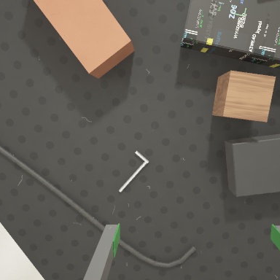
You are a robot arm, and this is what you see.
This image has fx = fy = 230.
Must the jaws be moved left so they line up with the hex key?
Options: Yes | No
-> Yes
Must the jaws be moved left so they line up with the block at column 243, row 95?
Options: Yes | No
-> No
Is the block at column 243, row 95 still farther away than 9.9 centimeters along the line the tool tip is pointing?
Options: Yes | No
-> No
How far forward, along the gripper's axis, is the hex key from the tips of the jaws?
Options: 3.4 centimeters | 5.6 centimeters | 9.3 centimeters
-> 9.3 centimeters
